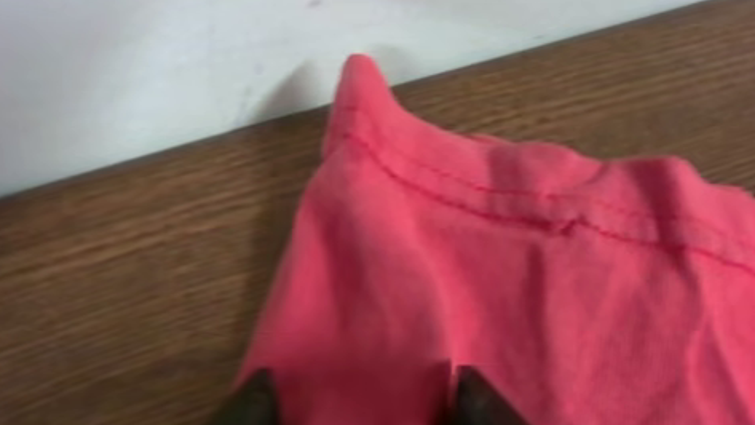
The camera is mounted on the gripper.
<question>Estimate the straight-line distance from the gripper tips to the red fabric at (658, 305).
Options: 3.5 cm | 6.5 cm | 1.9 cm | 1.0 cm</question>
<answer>6.5 cm</answer>
